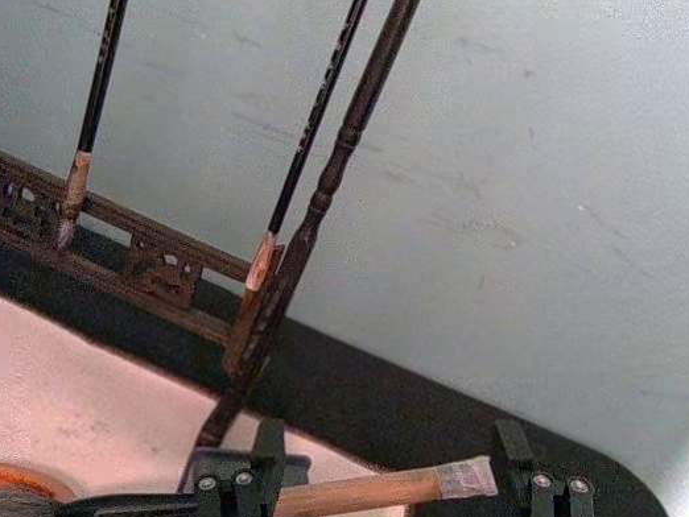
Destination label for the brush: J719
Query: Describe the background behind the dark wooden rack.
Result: Behind the rack is a plain, pale grey-blue surface with a black band along its lower edge.
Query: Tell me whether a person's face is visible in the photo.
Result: No, there is no face in view.
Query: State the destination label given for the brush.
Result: J719
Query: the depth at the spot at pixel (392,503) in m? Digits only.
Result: 0.210
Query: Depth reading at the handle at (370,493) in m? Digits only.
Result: 0.209
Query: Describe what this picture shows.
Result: A tilted close-up shows brushes with dark handles hanging on a carved dark wooden rack, with a light wooden stick with a pale end between black gripper fingers at the bottom.
